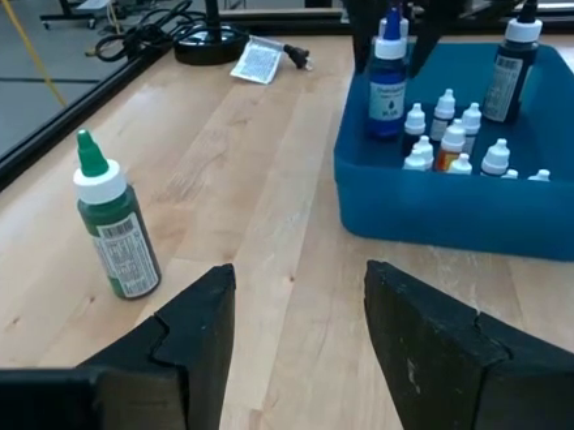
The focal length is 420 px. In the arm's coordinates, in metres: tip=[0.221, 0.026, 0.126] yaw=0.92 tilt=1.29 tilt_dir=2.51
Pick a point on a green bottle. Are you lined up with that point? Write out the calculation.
Green bottle: pixel (116, 227)
Spot straight below the gripper: below the picture
Gap right in the picture ≈ -0.100 m
Gap up in the picture ≈ 0.120 m
Picture right, in the arm's axes = (cos(yaw), sin(yaw)) = (cos(0.92), sin(0.92)) = (0.606, 0.796)
Picture up, in the arm's axes = (-sin(yaw), cos(yaw)) = (-0.796, 0.606)
Move = gap right × picture right + gap up × picture up = -0.100 × (0.606, 0.796) + 0.120 × (-0.796, 0.606) = (-0.156, -0.007) m
Target = tip + move = (0.221, 0.026) + (-0.156, -0.007) = (0.065, 0.019) m
Length of the move = √((-0.156)² + (-0.007)²) = 0.156 m
Lined up (within 0.02 m)? 0.156 ≥ 0.02, so no
